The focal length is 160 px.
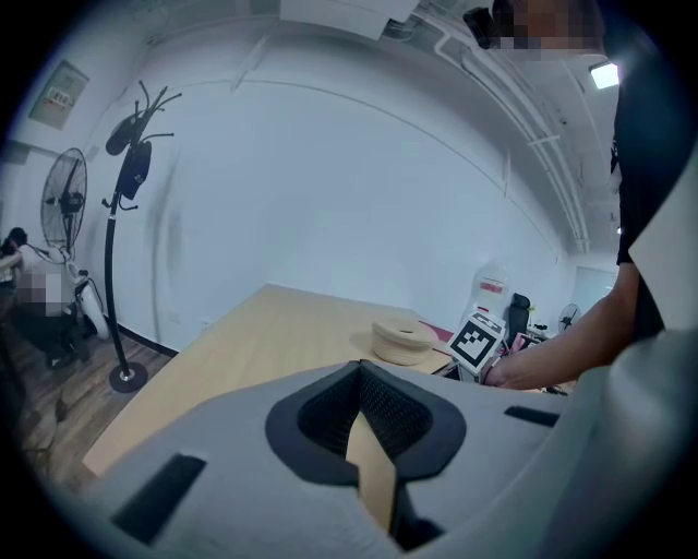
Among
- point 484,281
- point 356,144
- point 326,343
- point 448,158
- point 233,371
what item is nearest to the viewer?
point 233,371

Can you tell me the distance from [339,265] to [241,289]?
62.6cm

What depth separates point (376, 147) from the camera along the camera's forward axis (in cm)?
92.8

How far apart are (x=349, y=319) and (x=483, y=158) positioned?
1.942 meters

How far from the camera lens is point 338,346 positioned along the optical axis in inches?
18.27

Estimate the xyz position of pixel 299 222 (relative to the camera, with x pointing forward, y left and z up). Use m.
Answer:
(0.909, 0.319, 0.338)

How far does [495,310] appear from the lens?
3.882 feet

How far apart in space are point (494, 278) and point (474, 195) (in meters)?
0.749

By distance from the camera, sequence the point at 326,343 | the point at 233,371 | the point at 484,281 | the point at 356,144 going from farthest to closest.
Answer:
the point at 484,281 → the point at 356,144 → the point at 326,343 → the point at 233,371

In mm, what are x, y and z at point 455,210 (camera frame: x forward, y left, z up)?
(1144, -814, 560)

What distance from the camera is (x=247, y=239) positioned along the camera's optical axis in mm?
852

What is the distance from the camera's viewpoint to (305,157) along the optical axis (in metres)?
0.845

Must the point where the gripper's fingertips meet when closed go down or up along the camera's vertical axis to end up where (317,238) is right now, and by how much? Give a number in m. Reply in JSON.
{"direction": "up", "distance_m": 0.300}

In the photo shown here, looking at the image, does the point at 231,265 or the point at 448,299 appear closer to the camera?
the point at 231,265

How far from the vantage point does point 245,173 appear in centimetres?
77.6

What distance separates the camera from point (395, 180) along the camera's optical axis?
99.7 cm

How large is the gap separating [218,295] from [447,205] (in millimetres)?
1732

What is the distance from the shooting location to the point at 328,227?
0.955 metres

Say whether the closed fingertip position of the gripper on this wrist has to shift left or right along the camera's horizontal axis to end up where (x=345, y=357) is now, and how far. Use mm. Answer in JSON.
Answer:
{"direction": "left", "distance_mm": 31}

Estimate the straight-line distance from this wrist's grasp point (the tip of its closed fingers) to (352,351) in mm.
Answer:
380

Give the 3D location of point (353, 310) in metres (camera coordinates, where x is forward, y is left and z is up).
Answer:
(0.837, 0.000, -0.159)

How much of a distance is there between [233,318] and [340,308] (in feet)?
1.605

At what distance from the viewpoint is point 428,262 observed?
1.152 m

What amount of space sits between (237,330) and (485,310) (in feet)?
5.471

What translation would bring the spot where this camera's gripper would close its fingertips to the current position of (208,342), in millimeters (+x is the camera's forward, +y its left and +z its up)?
(188, 346, -93)

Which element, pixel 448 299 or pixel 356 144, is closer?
pixel 356 144

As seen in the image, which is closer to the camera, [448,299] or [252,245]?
[252,245]
